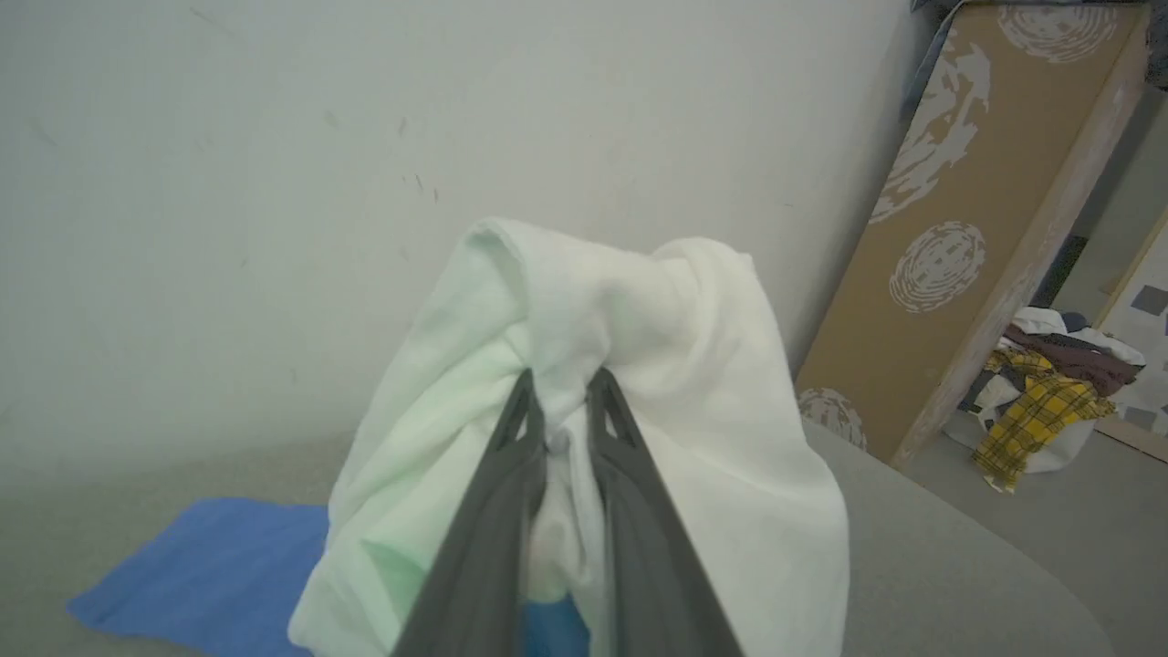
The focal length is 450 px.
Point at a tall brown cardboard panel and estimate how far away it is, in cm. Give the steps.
Position in the image: (986, 210)
Edge pixels: (885, 180), (1059, 251)
Size in pixels = √((1059 − 885)² + (251 − 180)²) = 188 px
Physical size ≈ 35.1 cm
Depth = focal length × physical size ÷ size in pixels = 450 × 35.1 ÷ 188 = 84.0 cm
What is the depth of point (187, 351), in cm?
40.9
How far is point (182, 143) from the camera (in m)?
0.34
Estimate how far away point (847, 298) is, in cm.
98.8
